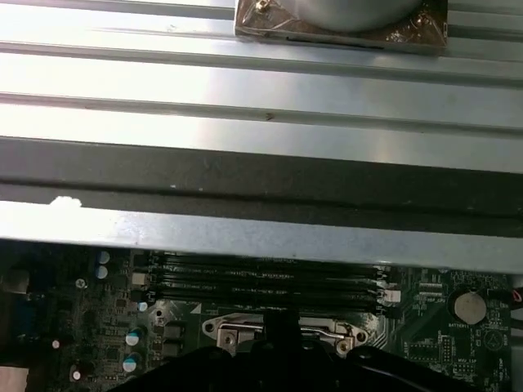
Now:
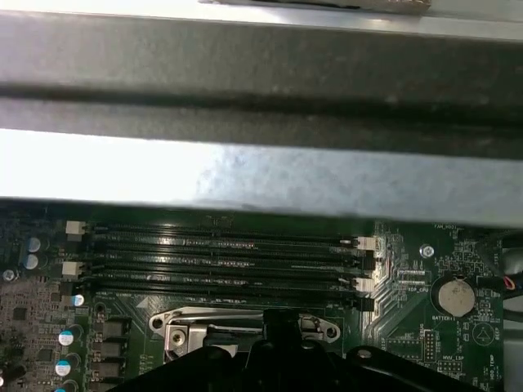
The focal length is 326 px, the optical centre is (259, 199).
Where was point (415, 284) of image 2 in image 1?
[434, 295]
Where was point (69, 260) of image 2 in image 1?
[134, 271]
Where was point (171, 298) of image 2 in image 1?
[221, 305]
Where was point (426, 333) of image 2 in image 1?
[444, 338]
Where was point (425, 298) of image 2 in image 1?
[442, 308]
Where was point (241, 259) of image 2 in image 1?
[282, 272]
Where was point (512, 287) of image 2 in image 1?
[519, 300]
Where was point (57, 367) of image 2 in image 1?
[124, 364]
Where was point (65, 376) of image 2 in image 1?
[130, 373]
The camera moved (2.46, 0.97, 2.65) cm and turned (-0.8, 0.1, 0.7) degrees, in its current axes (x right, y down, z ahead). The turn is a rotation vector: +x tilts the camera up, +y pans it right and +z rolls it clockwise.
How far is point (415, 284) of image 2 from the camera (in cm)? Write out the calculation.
Same point in image 1: (434, 295)
Lens distortion: small
Corrected for the turn = (434, 295) rotated by (0.8, -0.1, -0.7) degrees = (434, 288)
Disparity in x = 434 − 415 = 19 px
Pixels from centre = 434 − 259 = 175 px
Depth = (focal length × move right − pixels from centre × move ahead) ÷ disparity = (326 × 2.46 − 175 × 2.65) ÷ 19 = (801.96 − 463.75) ÷ 19 = 338.21 ÷ 19 = 17.8 cm
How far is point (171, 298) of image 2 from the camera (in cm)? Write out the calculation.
Same point in image 1: (221, 305)
Lens distortion: small
Corrected for the turn = (221, 305) rotated by (0.8, -0.1, -0.7) degrees = (222, 300)
Disparity in x = 222 − 171 = 51 px
Pixels from centre = 222 − 259 = -37 px
Depth = (focal length × move right − pixels from centre × move ahead) ÷ disparity = (326 × 2.46 − (-37) × 2.65) ÷ 51 = (801.96 − (-98.05)) ÷ 51 = 900.01 ÷ 51 = 17.6 cm
